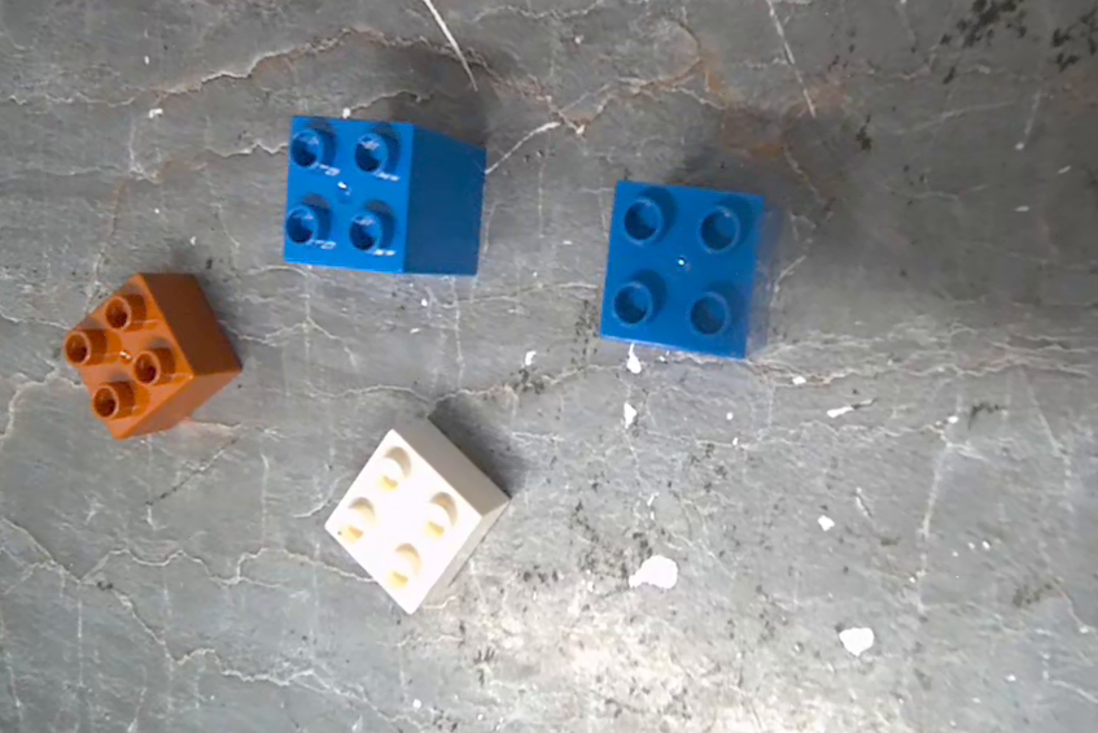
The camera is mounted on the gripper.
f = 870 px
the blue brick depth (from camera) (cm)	19.6
